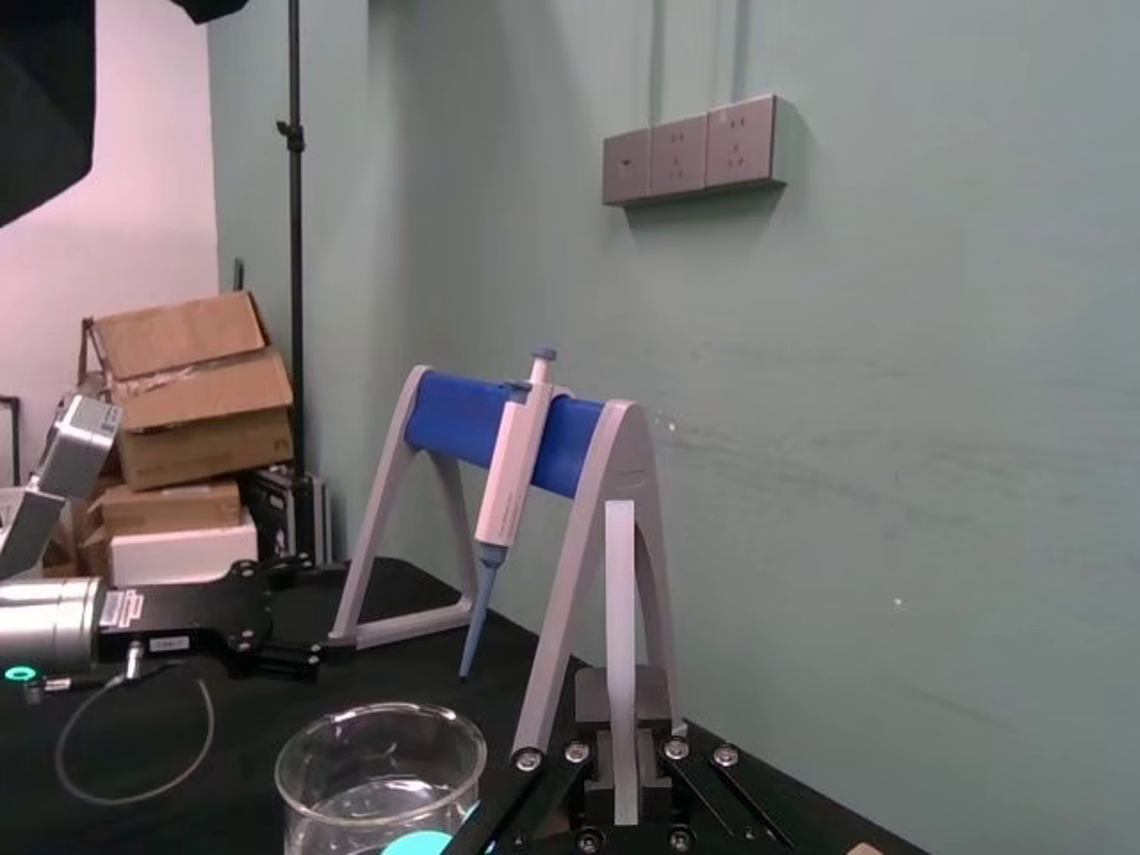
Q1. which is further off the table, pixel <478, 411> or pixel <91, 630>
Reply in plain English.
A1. The one that's higher is pixel <478, 411>.

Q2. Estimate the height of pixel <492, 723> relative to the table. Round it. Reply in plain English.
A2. Pixel <492, 723> is 0 centimetres above the table.

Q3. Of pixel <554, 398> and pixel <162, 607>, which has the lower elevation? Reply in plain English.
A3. Of pixel <554, 398> and pixel <162, 607>, pixel <162, 607> is lower.

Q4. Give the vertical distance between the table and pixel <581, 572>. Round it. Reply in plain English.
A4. Measured up from the table, pixel <581, 572> is at 16 centimetres.

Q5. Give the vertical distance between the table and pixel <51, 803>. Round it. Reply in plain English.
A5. Measured up from the table, pixel <51, 803> is at 0 centimetres.

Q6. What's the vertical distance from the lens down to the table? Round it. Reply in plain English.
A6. The camera is 31 centimetres above the table.

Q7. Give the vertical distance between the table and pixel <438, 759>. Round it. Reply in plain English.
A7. Measured up from the table, pixel <438, 759> is at 9 centimetres.

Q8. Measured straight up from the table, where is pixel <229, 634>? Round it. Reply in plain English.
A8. Pixel <229, 634> is 12 centimetres above the table.

